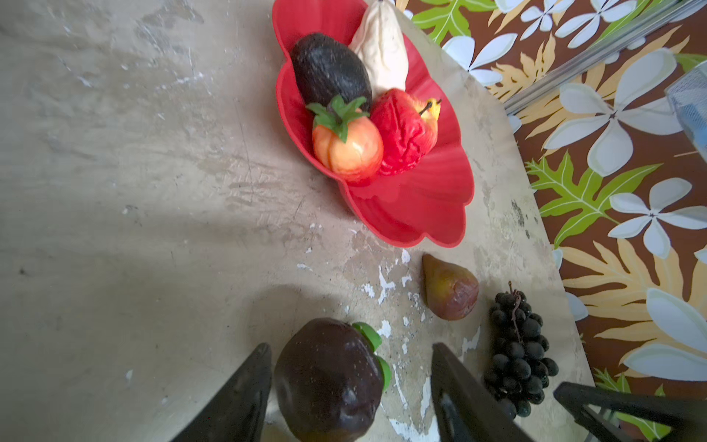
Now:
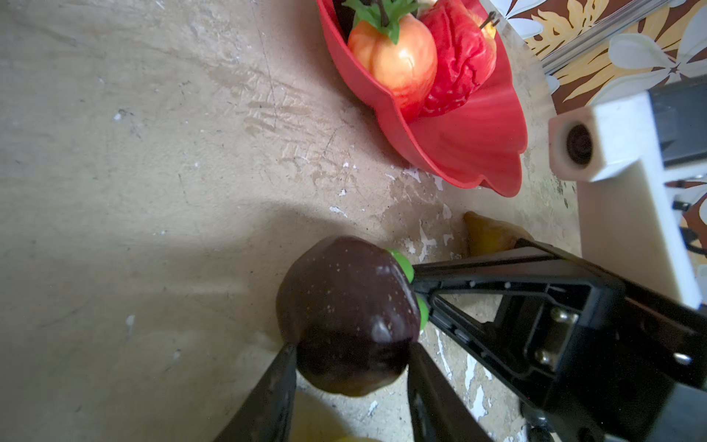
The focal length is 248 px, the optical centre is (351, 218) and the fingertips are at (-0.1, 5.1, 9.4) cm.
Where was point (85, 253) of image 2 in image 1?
[96, 323]
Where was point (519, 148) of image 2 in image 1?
[465, 201]
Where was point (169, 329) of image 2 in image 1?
[160, 379]
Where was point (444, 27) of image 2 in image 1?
[391, 114]
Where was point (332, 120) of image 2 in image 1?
[301, 188]
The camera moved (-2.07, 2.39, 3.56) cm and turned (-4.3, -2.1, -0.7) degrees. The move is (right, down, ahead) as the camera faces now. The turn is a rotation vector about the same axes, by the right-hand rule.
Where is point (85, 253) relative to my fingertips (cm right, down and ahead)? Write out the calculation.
In image 1: (96, 323)
Lens distortion: small, but non-square pixels can throw off triangulation
Estimated depth ~ 8.8 cm
Right of the camera = (x - centre x) * depth / focal length = (85 - 351) * 8.8 / 248 = -9.4 cm
Down from the camera = (y - centre y) * depth / focal length = (253 - 218) * 8.8 / 248 = 1.2 cm
Offset = (right, down, depth) - fingertips = (-9.4, 1.2, 8.8) - (-0.1, 5.1, 9.4) = (-9.3, -3.9, -0.6) cm
Between the fingers? no
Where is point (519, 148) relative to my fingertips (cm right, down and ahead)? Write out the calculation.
In image 1: (465, 201)
Lens distortion: small
With the camera's turn undone = (465, 201) rotated by (4.3, 2.1, 0.7) degrees = (477, 183)
Parallax in x = 477 - 519 = -42 px
Pixels from centre = 477 - 351 = 126 px
Depth = (focal length * move right - pixels from centre * move ahead) / parallax = (248 * (-2.07) - 126 * 3.56) / (-42) = (-513.36 - 448.56) / (-42) = -961.92 / (-42) = 22.9 cm
Right of the camera ~ 15.5 cm
Down from the camera ~ -6.1 cm
Offset = (right, down, depth) - fingertips = (15.5, -6.1, 22.9) - (-0.1, 5.1, 9.4) = (15.6, -11.2, 13.5) cm
Between the fingers? no
